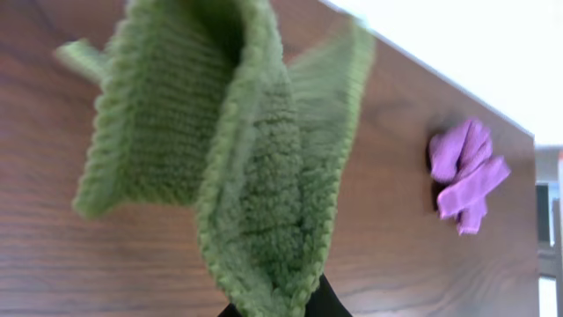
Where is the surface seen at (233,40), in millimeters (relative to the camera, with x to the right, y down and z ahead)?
(-16, -39, 92)

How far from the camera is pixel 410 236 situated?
373mm

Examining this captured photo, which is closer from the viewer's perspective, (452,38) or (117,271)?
(117,271)

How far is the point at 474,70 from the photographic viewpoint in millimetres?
462

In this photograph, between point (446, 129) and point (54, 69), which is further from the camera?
point (446, 129)

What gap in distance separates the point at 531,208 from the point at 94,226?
925 mm

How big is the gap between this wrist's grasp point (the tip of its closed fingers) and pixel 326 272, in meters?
0.206

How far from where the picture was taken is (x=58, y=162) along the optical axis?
0.525ft

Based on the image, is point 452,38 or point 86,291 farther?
point 452,38

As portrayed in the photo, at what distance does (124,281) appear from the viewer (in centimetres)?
17.7

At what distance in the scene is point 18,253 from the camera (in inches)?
5.85

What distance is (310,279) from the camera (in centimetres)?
6.8

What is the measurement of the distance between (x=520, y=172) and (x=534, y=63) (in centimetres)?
33.6

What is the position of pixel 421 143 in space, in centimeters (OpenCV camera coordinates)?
(19.5, -2.2, 40.1)

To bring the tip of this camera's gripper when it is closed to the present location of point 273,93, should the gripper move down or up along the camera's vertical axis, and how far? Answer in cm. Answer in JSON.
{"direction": "up", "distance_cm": 5.6}

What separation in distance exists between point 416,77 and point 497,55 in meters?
0.143

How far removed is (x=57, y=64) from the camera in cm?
16.2

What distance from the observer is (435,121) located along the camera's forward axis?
42.9 centimetres

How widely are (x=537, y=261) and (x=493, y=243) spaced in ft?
1.012

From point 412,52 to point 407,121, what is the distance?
4.03 inches

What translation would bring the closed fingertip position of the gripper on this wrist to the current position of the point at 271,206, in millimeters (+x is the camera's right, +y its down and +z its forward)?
(-3, -18, -3)

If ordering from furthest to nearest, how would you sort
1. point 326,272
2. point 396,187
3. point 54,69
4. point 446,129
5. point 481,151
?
1. point 446,129
2. point 481,151
3. point 396,187
4. point 326,272
5. point 54,69

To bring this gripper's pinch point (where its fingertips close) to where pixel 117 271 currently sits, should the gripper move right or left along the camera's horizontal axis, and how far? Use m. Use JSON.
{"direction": "left", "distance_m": 0.101}

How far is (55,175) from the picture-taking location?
6.26 inches

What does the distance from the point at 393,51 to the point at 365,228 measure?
9.01 inches

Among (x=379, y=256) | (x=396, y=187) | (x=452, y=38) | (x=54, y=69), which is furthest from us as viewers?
(x=452, y=38)

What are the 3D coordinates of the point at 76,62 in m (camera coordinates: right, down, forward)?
(-0.122, -0.057, 0.167)
